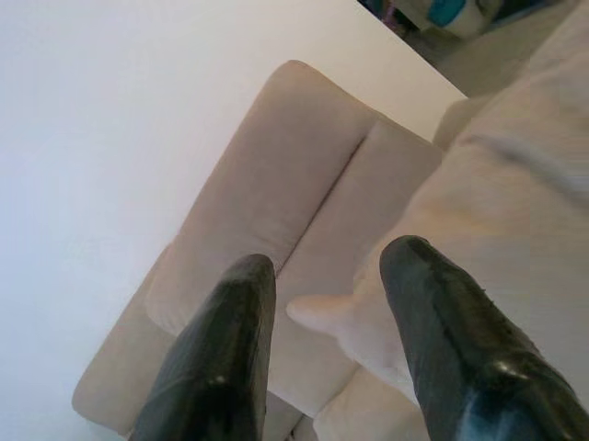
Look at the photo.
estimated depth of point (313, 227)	80 centimetres
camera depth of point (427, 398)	7 centimetres
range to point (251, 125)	81 centimetres
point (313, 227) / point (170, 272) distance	33 centimetres
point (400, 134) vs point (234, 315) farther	point (400, 134)
